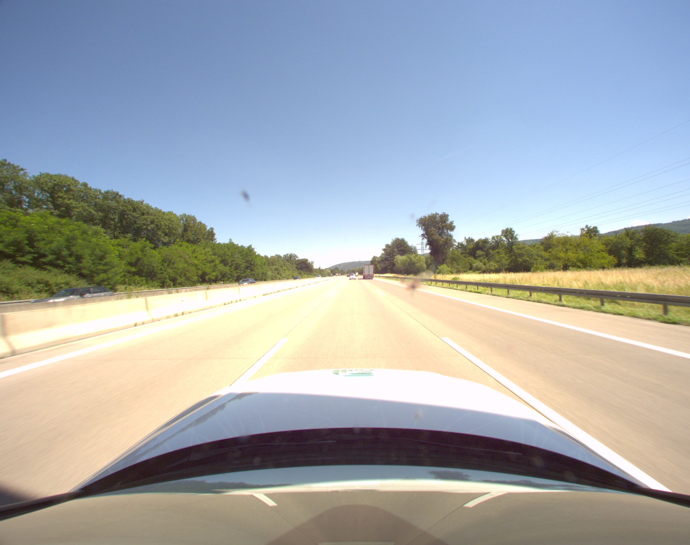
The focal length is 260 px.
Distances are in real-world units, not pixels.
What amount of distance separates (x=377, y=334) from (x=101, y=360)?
544 cm

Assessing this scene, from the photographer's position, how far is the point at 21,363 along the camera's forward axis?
4637 millimetres

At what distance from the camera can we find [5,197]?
2006 inches

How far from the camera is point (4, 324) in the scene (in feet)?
17.0

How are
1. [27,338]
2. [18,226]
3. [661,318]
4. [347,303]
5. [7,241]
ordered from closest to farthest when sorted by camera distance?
[27,338] → [661,318] → [347,303] → [7,241] → [18,226]

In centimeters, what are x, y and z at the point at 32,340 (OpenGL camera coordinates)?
(-674, -146, -549)

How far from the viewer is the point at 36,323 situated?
5704mm

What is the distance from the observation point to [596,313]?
354 inches

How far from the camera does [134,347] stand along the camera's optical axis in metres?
5.54

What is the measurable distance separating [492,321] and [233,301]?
12788mm

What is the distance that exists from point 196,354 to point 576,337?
26.7 ft

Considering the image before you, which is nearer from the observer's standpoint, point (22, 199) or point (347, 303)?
point (347, 303)

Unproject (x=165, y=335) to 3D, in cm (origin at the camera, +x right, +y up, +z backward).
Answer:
(-473, -164, -663)

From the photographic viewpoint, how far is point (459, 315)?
9.01 m

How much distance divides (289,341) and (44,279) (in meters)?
34.0

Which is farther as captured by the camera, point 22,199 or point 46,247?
point 22,199

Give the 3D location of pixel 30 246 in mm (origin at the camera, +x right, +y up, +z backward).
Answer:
(-35335, 2664, -28550)

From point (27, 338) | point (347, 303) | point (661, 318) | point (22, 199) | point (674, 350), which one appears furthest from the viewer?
point (22, 199)

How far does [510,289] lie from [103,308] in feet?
62.4

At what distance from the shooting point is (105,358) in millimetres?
4863

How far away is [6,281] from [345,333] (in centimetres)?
3273

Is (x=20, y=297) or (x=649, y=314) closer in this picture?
(x=649, y=314)

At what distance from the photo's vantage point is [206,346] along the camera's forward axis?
18.2 feet
